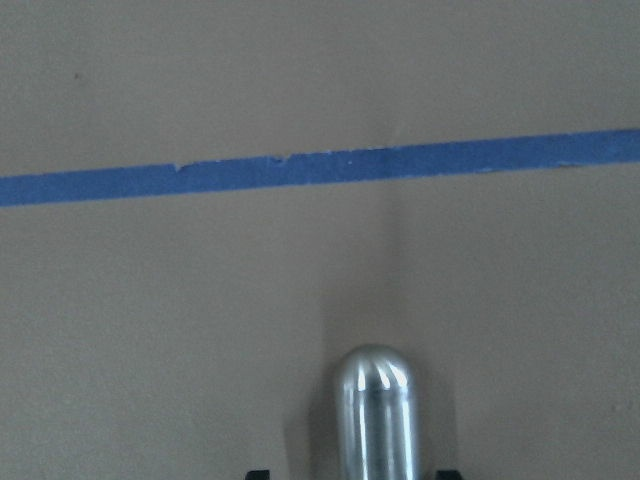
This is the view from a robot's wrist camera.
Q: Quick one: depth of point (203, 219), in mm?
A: 151 mm
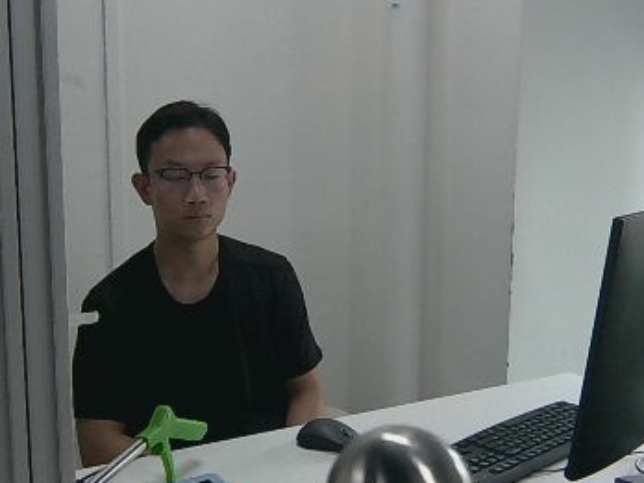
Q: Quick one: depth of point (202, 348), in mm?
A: 1703 mm
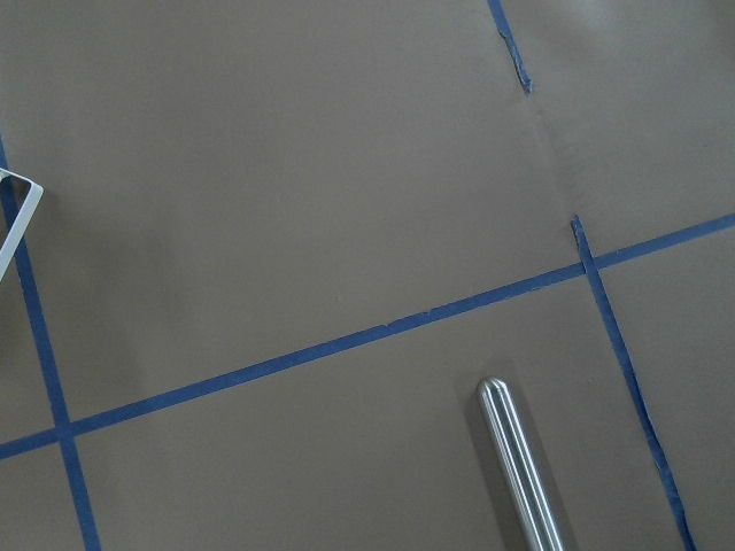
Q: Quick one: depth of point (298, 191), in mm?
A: 404 mm
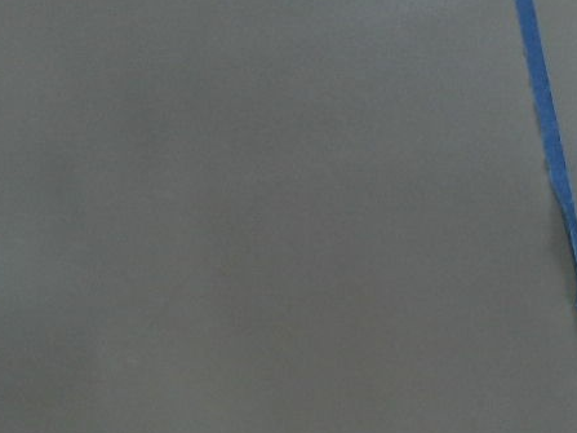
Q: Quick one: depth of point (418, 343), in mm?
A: 323 mm
